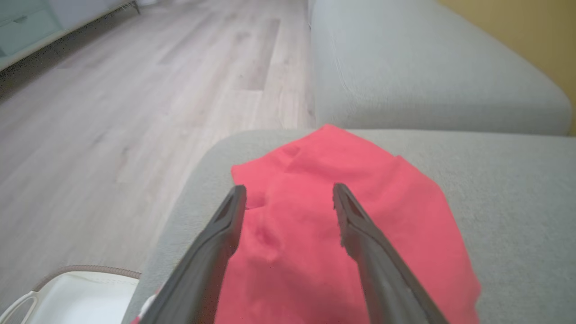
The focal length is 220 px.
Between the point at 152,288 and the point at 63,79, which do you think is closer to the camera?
the point at 152,288

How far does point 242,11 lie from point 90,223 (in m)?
2.211

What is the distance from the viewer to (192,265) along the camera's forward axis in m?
0.066

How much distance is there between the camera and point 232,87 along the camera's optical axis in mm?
1141

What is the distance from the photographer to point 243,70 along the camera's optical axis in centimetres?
126.7

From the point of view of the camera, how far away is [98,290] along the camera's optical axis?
44.6 centimetres

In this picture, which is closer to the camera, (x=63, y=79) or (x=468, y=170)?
(x=468, y=170)

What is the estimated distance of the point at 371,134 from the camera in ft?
1.143

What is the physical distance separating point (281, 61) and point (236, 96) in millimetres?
443

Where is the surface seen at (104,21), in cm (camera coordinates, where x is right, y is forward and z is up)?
(-177.9, 202.6, 146.2)

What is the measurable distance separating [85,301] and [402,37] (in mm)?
994

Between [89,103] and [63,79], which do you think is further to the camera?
[63,79]

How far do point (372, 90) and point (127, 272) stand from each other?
2.017 feet

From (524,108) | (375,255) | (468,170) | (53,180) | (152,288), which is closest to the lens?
(375,255)

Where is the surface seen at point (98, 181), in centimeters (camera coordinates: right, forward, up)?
(-67.7, 76.6, -3.2)

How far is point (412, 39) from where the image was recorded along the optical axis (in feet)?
1.893

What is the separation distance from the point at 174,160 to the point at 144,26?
5.947 ft

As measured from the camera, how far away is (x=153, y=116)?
0.994m

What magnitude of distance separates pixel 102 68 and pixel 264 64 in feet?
3.411

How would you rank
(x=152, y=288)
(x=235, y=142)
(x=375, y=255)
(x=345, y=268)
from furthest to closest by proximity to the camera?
(x=235, y=142) → (x=152, y=288) → (x=345, y=268) → (x=375, y=255)

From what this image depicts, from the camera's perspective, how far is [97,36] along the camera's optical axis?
1.749m

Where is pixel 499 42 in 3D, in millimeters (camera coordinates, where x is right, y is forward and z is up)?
(658, 645, 406)

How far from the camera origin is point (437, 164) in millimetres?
284
